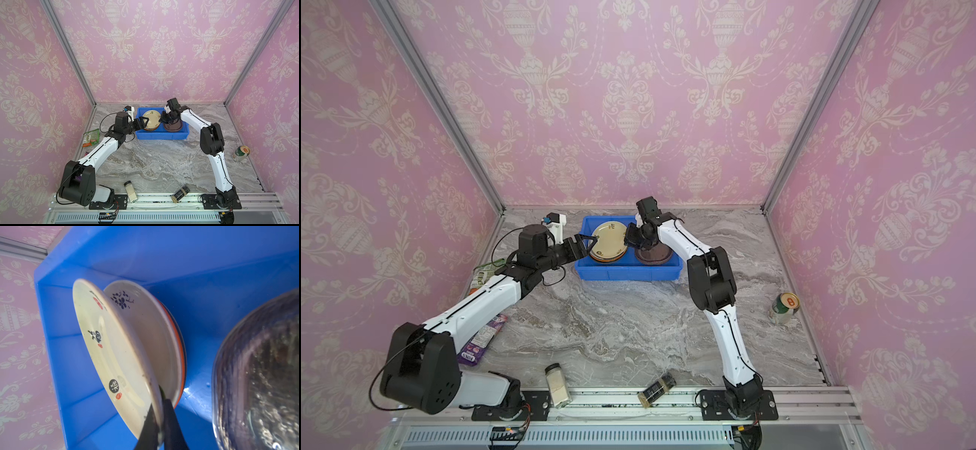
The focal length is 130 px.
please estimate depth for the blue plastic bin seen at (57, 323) 7.0 inches
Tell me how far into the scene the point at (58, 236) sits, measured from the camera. 14.7 inches
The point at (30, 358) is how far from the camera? 20.1 inches
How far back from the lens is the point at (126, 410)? 6.6 inches
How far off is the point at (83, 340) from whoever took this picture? 8.0 inches
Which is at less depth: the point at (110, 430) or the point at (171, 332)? The point at (171, 332)
